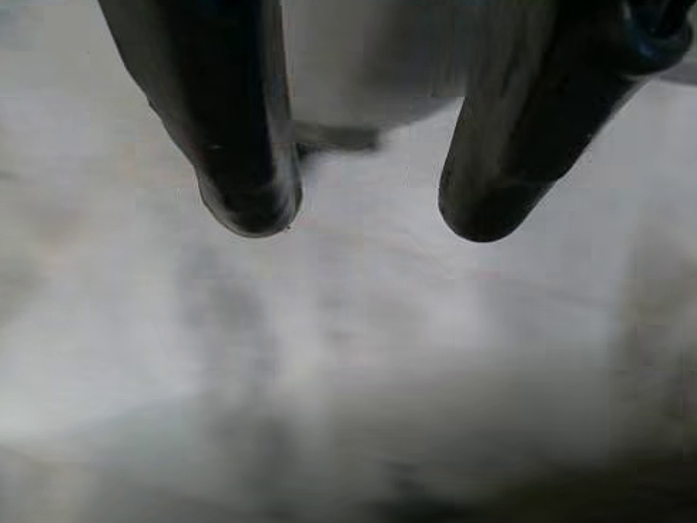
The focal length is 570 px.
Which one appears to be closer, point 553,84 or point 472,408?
point 553,84

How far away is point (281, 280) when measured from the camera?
1.907 ft

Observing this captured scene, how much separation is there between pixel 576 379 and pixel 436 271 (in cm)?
27.6

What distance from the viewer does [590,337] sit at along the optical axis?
29.39 inches

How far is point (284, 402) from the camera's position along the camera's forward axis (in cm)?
60.7

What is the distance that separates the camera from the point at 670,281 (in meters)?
0.75

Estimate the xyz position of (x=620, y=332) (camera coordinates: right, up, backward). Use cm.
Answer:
(36.9, -9.7, -75.0)

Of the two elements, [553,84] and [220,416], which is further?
[220,416]

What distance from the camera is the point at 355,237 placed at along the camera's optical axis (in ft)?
1.96

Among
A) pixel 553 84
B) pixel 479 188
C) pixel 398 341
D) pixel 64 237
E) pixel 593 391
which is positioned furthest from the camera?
pixel 593 391

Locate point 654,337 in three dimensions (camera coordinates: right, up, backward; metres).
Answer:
(0.421, -0.104, -0.757)

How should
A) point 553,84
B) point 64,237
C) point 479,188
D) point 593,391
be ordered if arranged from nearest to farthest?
point 553,84, point 479,188, point 64,237, point 593,391

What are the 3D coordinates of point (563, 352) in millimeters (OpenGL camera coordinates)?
(288, -123, -745)

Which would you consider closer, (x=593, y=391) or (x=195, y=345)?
(x=195, y=345)

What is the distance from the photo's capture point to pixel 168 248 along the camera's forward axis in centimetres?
55.6

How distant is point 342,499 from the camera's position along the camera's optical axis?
68.9 cm

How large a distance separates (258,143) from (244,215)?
2.0 cm

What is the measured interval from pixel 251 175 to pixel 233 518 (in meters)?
0.66

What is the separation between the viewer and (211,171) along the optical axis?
0.07 meters

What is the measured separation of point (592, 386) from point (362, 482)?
0.34m

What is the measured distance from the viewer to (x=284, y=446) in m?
0.62

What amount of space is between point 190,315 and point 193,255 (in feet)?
0.20

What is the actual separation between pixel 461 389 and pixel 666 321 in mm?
307
